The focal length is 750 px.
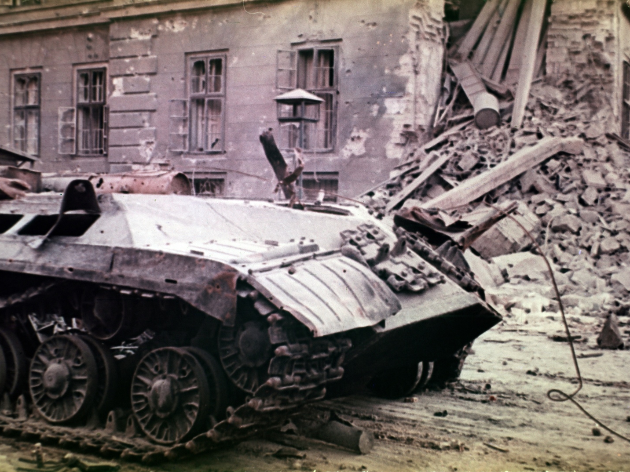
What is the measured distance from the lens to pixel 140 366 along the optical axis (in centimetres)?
544

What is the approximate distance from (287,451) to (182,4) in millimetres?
12636

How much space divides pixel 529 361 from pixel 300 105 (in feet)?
21.0

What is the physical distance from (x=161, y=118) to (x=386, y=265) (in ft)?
36.2

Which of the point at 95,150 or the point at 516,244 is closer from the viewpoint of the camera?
the point at 516,244

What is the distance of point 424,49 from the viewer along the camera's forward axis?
603 inches

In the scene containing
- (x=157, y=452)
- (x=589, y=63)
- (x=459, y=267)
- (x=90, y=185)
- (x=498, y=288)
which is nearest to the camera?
(x=157, y=452)

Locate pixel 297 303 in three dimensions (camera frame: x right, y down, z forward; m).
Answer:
(-0.11, 0.43, 4.79)

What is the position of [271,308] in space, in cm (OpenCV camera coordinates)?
(-27, 46, 476)

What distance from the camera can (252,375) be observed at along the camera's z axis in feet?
16.5

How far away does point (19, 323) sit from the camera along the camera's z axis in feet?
20.9

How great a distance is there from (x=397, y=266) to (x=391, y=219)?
9.19 ft

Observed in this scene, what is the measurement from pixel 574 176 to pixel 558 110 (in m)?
1.95

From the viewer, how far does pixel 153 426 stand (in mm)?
5301

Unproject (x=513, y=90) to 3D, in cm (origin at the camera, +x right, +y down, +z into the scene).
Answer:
(418, -306, 1582)

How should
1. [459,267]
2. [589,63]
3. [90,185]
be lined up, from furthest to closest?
[589,63], [459,267], [90,185]

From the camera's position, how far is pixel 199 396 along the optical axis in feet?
16.6

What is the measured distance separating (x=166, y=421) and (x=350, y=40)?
37.5 feet

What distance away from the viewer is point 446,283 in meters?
6.24

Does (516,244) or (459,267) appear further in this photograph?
(516,244)

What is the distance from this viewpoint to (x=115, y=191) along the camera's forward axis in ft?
22.4

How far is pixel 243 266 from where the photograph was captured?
491cm

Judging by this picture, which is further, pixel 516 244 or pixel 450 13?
pixel 450 13
